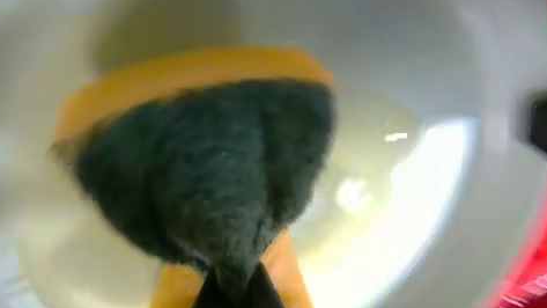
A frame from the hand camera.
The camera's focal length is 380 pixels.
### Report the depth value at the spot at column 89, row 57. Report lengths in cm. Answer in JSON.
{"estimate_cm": 9.1}

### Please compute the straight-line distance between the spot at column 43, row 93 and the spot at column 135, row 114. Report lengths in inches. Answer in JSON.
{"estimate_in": 1.0}

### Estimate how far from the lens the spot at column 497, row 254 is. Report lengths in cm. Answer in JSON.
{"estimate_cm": 17.5}

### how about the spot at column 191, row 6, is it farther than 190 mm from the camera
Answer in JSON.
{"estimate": false}

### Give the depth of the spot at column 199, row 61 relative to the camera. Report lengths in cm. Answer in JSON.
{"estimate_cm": 9.7}

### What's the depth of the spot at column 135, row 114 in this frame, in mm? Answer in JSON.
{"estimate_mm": 89}

